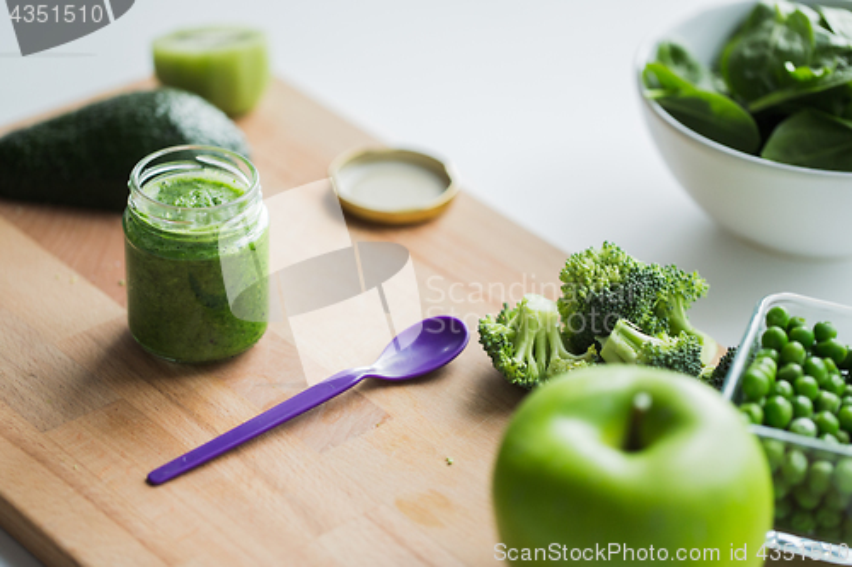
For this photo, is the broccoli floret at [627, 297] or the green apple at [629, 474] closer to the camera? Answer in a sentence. The nearer to the camera, of the broccoli floret at [627, 297] and the green apple at [629, 474], is the green apple.
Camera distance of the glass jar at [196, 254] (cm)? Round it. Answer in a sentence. The camera is separated from the glass jar at [196, 254] by 43 cm.
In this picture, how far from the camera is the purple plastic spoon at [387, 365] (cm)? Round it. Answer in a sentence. The depth of the purple plastic spoon at [387, 365] is 46 cm.
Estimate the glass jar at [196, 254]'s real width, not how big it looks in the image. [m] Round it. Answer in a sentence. A grasp on the glass jar at [196, 254] requires a jaw opening of about 0.05 m.
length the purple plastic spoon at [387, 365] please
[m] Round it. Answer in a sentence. The longest measurement of the purple plastic spoon at [387, 365] is around 0.13 m.
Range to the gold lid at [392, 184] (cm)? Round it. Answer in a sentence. The camera sees the gold lid at [392, 184] at a depth of 55 cm.
